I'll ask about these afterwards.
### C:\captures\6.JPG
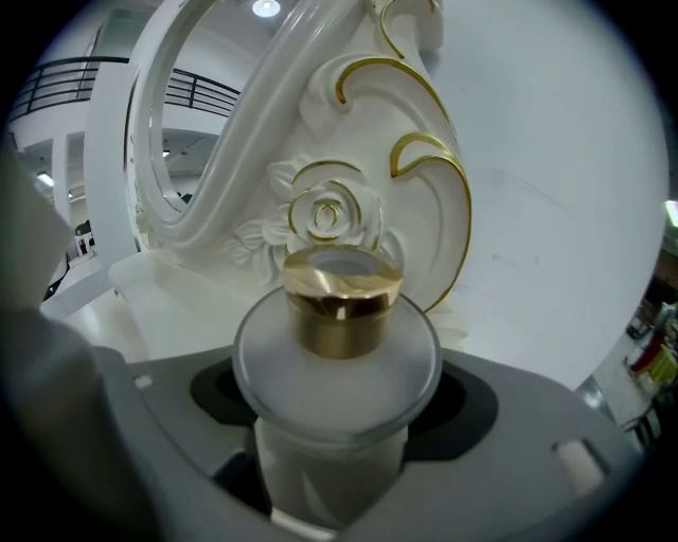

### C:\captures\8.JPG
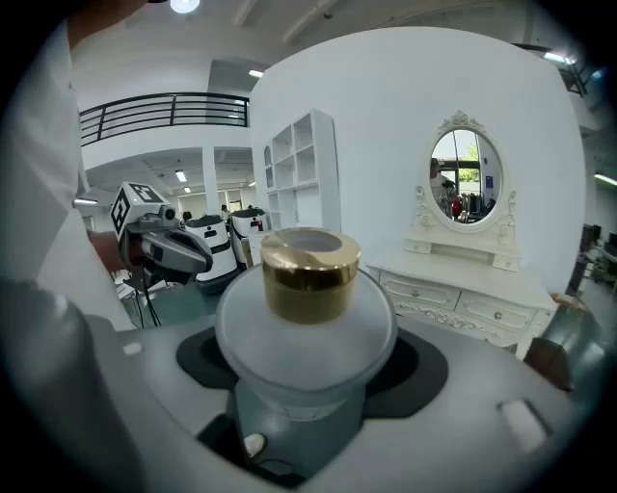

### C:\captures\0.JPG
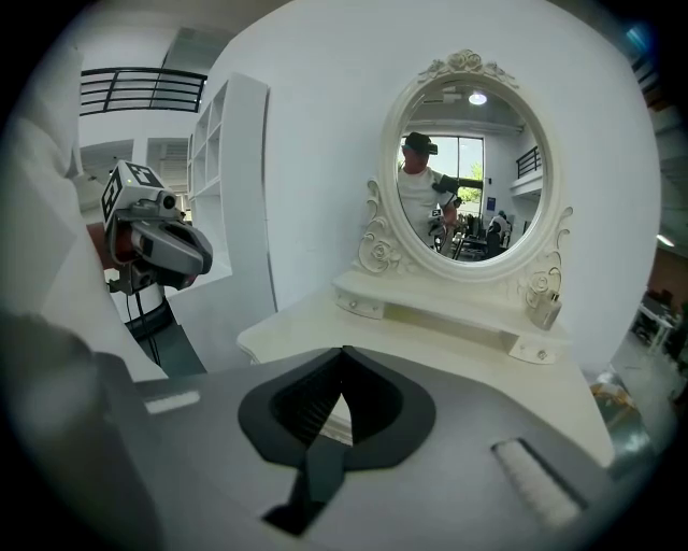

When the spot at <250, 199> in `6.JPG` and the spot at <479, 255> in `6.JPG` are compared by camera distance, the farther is the spot at <250, 199> in `6.JPG`.
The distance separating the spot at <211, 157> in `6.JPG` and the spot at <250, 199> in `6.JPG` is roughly 0.06 meters.
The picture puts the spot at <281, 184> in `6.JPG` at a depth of 0.10 meters.
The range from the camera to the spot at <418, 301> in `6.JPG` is 0.10 meters.
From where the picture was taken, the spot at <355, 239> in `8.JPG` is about 1.32 meters away.
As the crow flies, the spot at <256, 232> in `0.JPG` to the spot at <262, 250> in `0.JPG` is 0.11 meters.
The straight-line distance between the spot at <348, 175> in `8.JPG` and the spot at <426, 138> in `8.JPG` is 0.67 meters.
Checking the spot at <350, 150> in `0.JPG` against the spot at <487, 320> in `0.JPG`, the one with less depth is the spot at <487, 320> in `0.JPG`.
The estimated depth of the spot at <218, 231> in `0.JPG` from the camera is 1.18 meters.
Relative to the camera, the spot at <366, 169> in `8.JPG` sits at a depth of 1.05 meters.
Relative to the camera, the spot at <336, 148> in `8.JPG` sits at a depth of 1.17 meters.
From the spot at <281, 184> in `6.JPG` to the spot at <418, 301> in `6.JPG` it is 0.12 meters.
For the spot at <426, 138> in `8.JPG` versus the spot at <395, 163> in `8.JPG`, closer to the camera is the spot at <426, 138> in `8.JPG`.
